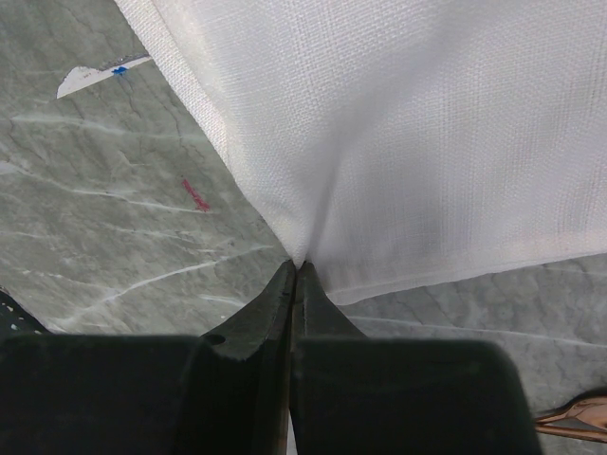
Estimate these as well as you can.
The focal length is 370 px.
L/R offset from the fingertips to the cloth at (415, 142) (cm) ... right: 4
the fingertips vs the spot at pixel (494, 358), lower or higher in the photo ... higher
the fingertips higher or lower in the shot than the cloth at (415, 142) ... lower
